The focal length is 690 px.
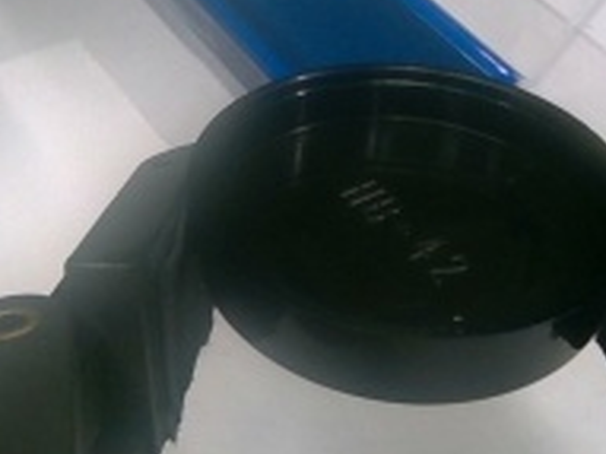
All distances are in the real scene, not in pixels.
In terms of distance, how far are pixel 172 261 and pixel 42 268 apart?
0.455 ft

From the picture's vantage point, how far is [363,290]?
0.08 m

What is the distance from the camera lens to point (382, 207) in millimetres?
89

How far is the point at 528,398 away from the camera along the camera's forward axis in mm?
195

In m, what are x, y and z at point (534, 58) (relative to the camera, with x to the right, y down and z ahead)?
(0.100, -0.072, 0.287)

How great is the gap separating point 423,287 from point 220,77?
0.18 m

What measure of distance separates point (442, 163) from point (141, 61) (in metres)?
0.18

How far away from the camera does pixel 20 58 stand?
0.787ft

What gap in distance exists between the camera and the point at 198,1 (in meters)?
0.25

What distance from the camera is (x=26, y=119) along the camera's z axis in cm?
22.5

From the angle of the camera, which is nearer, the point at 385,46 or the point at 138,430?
the point at 138,430

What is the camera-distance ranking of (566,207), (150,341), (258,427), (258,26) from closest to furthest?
(150,341), (566,207), (258,427), (258,26)

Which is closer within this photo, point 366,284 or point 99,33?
point 366,284

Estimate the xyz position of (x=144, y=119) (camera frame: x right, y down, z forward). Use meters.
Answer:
(-0.053, -0.036, 0.232)

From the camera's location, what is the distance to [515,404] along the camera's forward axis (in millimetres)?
193

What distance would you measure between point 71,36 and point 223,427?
15.3 centimetres

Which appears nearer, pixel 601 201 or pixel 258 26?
pixel 601 201

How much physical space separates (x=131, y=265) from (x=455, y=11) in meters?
0.27

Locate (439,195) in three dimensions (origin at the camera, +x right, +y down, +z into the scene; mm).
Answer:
(18, -4, 91)

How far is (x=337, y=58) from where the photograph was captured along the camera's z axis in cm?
24.3

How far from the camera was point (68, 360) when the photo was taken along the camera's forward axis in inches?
2.23

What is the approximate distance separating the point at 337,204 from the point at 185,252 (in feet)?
0.08

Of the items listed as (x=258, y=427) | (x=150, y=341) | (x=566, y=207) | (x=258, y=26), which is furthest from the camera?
(x=258, y=26)
